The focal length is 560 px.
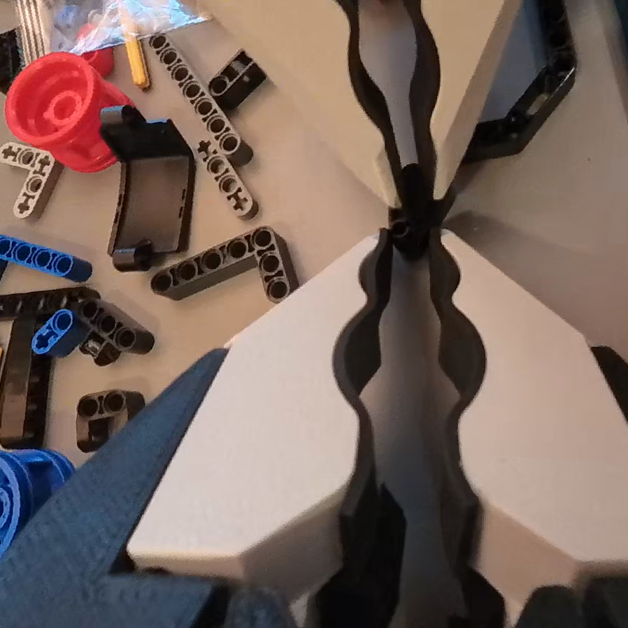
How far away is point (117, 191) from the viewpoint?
7.60 inches

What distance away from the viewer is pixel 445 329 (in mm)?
102

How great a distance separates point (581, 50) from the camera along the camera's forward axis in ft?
0.47

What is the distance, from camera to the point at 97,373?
0.593ft

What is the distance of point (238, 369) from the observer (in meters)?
0.09
